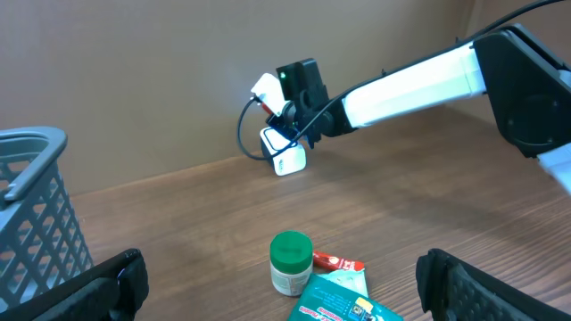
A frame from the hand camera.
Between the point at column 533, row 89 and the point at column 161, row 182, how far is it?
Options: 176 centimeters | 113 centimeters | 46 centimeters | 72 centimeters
72 centimeters

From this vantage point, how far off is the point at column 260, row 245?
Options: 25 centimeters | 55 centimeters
55 centimeters

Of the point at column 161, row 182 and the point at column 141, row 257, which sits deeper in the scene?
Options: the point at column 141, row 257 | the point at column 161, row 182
the point at column 161, row 182

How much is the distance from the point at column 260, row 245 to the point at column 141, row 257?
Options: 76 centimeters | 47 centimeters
47 centimeters

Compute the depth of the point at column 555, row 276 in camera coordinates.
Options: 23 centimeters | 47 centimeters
47 centimeters

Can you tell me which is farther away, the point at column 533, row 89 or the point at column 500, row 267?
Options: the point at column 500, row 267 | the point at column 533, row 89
the point at column 500, row 267

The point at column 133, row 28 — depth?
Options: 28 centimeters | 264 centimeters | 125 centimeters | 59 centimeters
59 centimeters

